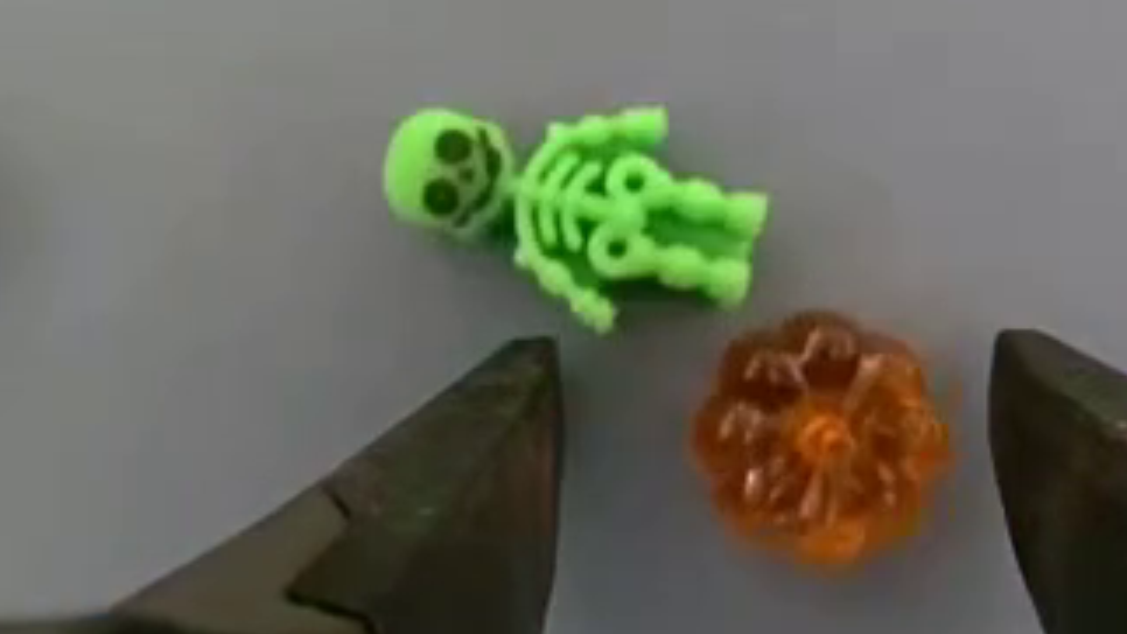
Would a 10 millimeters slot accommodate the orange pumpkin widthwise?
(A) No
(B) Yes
(A) No
